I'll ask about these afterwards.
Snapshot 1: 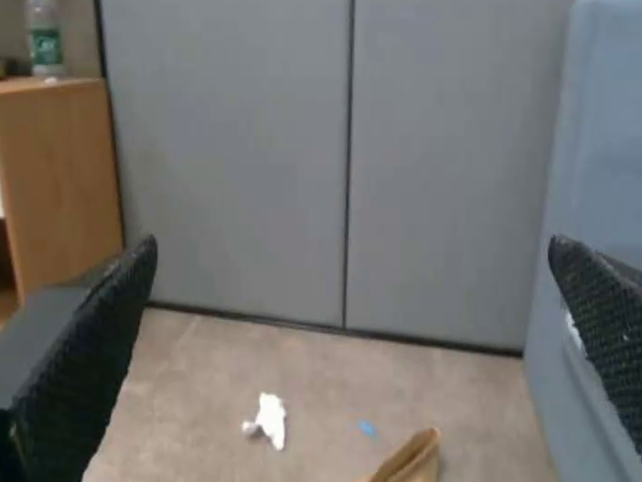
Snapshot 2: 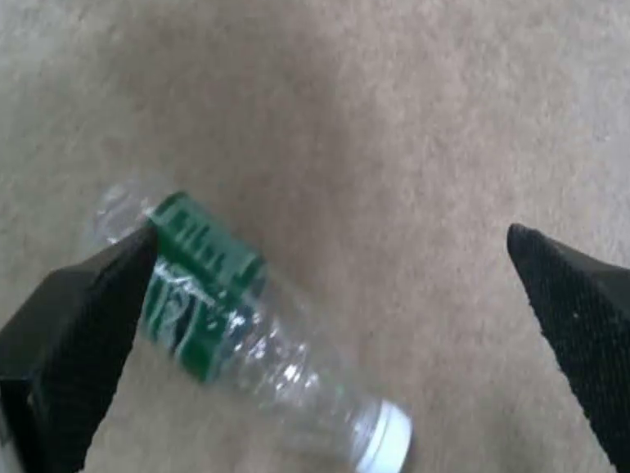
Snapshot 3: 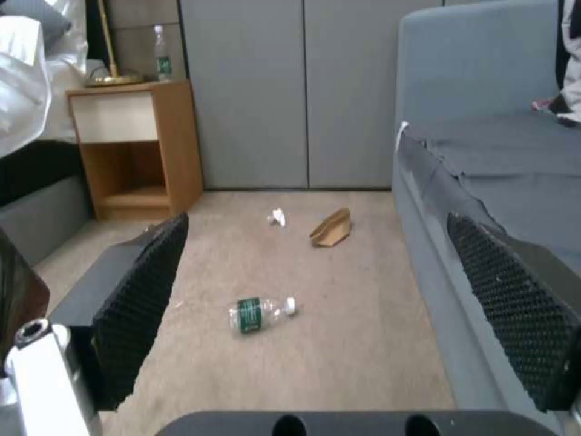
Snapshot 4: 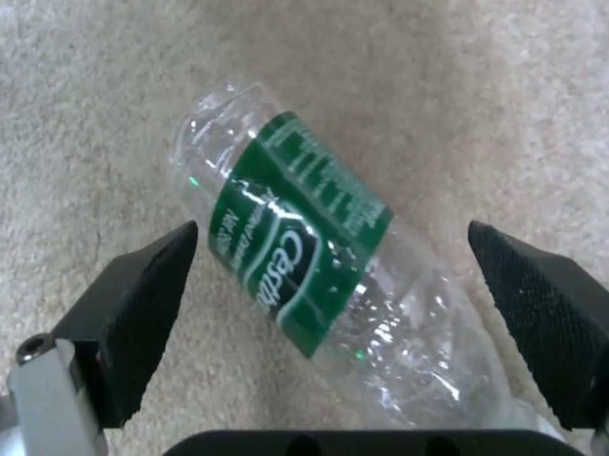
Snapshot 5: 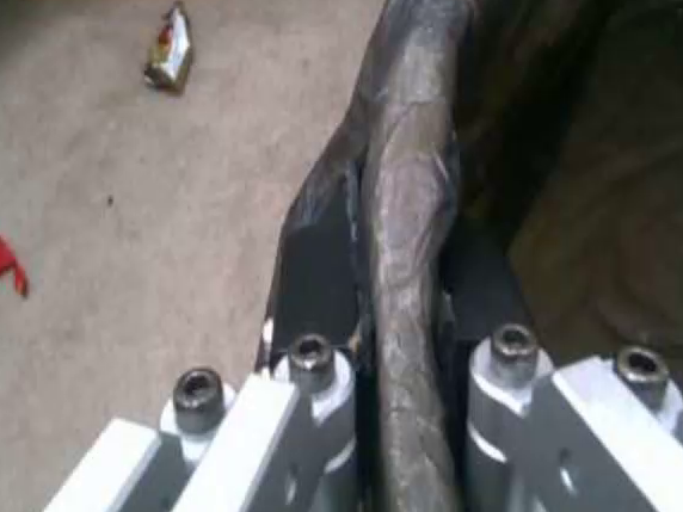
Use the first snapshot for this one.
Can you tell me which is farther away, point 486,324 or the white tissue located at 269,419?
point 486,324
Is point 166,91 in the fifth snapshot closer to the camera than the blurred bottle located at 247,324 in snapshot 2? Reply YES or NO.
NO.
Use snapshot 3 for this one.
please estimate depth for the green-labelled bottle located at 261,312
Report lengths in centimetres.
77.5
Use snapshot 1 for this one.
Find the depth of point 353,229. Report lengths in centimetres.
102.4
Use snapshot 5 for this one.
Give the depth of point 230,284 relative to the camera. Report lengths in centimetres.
74.4
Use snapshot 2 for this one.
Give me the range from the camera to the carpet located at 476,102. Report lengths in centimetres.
29.4
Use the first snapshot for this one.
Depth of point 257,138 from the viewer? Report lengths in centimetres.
100.1
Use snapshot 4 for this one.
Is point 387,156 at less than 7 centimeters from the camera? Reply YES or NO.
NO.
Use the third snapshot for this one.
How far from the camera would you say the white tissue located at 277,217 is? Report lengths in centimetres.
129.7
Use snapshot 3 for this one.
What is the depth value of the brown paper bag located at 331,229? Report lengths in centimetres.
117.8
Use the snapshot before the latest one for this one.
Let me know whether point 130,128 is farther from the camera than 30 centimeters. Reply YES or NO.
NO.
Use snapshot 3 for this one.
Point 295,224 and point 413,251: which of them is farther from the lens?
point 295,224
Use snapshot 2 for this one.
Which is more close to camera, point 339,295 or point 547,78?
point 339,295
